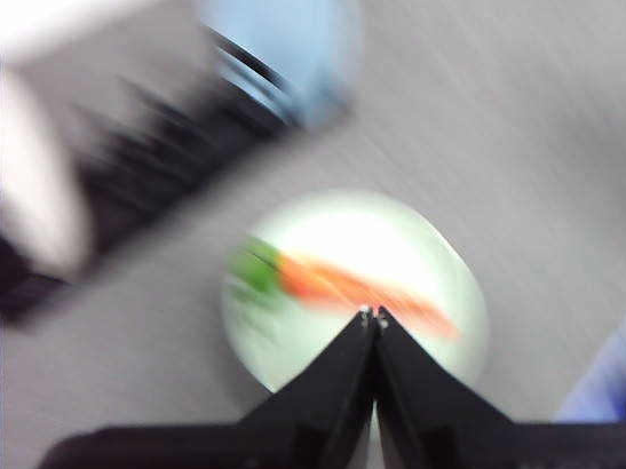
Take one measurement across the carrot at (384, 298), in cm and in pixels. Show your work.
True size ≈ 15.3 cm
Edges: (280, 273), (442, 313)
Size in the image = √((442 − 280)² + (313 − 273)²) = 167 px
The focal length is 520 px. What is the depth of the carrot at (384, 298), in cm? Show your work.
Depth = focal length × true size / size in the image = 520 × 15.3 / 167 = 47.6 cm
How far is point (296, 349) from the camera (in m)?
0.444
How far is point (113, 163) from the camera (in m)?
0.552
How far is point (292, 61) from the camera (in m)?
0.569
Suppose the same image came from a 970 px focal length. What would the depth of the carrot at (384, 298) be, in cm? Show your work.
Depth = focal length × true size / size in the image = 970 × 15.3 / 167 = 88.9 cm
